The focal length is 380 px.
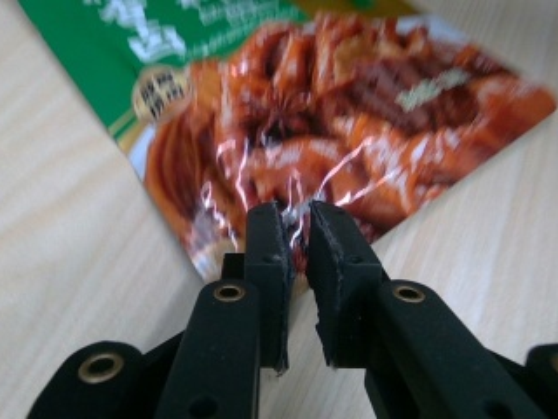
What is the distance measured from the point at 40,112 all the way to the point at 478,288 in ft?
0.568

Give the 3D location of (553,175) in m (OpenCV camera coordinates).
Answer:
(0.107, -0.013, 0.151)

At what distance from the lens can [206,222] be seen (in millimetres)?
121

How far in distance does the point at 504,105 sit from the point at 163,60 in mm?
141

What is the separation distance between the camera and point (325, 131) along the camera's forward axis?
0.448ft

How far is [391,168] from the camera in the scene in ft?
0.447

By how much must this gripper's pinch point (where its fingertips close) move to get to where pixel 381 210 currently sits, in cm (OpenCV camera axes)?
(3.0, -0.7, 1.6)

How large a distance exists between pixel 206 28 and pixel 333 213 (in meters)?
0.112

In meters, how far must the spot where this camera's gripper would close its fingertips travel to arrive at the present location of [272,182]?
0.021

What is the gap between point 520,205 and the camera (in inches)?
5.62

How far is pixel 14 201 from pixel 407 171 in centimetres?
13.8

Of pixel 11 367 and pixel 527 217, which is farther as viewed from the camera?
pixel 527 217

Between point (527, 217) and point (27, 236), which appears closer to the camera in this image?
point (27, 236)

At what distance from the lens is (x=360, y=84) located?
0.495ft

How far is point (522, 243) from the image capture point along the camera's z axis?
0.135 meters

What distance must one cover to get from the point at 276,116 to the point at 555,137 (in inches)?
4.63

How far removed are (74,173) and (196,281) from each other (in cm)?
6.2

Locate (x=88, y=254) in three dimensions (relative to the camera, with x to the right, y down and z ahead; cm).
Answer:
(-6.2, 1.4, 12.0)

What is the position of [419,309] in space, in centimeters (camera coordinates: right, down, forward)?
(2.4, 1.7, 6.6)

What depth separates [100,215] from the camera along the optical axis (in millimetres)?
126

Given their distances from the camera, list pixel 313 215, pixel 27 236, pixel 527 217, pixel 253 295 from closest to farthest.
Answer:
pixel 253 295 < pixel 313 215 < pixel 27 236 < pixel 527 217

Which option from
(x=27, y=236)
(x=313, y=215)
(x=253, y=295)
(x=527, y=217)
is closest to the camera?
(x=253, y=295)

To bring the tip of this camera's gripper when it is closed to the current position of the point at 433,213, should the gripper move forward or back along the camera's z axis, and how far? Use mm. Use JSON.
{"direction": "forward", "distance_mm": 24}

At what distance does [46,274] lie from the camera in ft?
0.378

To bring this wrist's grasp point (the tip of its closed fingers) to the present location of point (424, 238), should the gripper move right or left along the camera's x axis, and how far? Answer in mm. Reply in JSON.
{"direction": "right", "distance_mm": 46}

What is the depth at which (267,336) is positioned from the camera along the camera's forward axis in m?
0.075

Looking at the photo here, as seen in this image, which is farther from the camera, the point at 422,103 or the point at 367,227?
the point at 422,103
